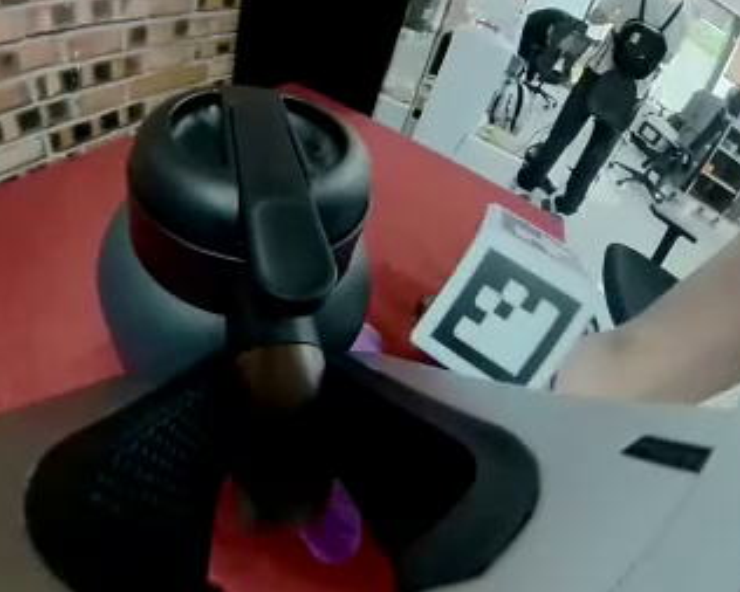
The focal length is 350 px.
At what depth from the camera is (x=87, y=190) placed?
0.994ft

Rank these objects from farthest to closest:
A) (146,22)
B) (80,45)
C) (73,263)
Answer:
(146,22), (80,45), (73,263)

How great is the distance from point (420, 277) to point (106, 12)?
2.212 feet

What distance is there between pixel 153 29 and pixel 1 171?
1.373 feet

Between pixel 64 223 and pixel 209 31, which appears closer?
pixel 64 223

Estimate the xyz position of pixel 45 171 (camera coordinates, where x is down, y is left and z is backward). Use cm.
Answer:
(-12.0, 38.0, -28.7)

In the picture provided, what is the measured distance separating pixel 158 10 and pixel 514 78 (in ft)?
9.716

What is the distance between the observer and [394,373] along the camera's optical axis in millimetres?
97

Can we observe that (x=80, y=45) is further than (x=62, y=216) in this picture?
Yes

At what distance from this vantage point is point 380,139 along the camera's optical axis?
0.587m

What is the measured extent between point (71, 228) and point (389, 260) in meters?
0.349

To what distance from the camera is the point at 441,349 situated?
174 millimetres

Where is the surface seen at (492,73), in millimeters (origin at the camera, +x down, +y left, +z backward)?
(-961, -621, -1416)

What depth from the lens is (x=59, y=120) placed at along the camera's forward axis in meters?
0.428

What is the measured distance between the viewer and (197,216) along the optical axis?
0.093 m

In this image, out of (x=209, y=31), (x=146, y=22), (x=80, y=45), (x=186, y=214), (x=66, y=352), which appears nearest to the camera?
(x=186, y=214)

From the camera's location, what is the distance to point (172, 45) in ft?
1.744

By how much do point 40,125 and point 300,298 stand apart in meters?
0.690

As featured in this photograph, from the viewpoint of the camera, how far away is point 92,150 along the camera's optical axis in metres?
0.333

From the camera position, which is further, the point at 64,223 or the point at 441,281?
the point at 441,281

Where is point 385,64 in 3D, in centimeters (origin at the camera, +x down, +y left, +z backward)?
(-42.9, -4.9, -57.9)

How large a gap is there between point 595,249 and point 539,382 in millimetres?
2363

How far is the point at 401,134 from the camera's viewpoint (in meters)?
0.623
